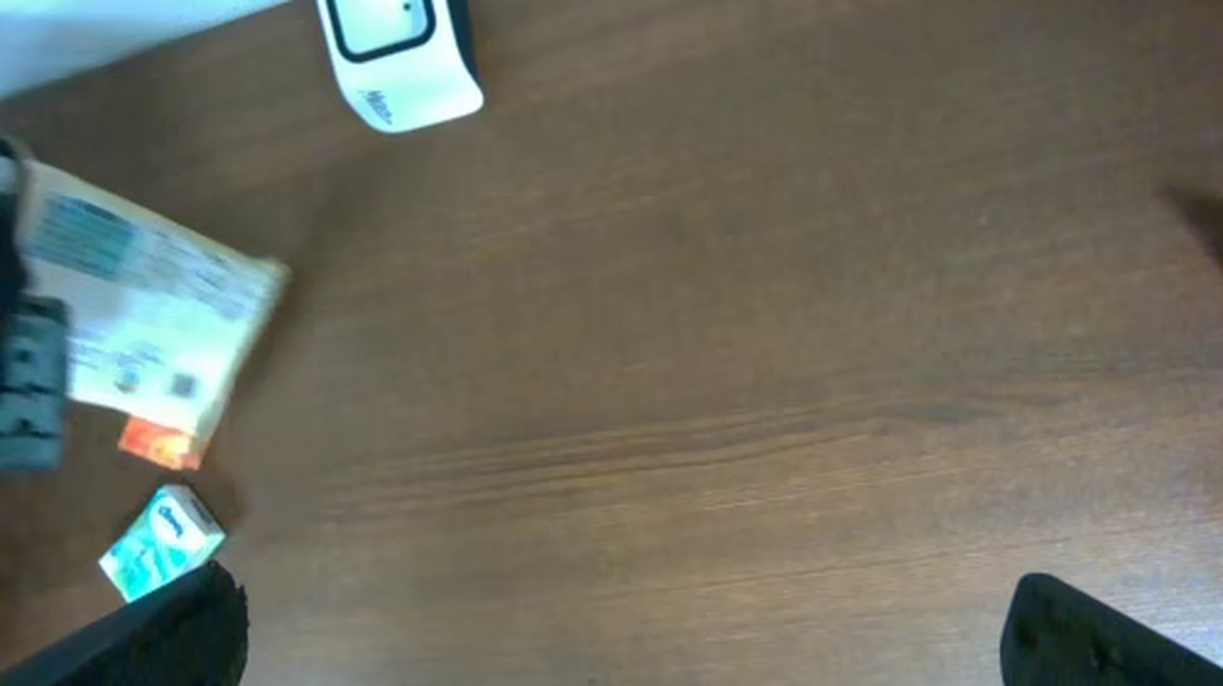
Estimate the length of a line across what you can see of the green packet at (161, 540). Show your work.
True span ≈ 7.9 cm
Edges: (113, 579), (204, 508)
Span in the image = √((204 − 113)² + (579 − 508)²) = 115 px
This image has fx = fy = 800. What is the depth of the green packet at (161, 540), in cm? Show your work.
Depth = focal length × true span / span in the image = 800 × 7.9 / 115 = 55.0 cm
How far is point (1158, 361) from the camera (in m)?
0.444
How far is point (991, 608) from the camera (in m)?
0.443
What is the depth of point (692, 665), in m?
0.476
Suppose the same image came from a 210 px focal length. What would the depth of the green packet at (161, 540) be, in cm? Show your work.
Depth = focal length × true span / span in the image = 210 × 7.9 / 115 = 14.4 cm
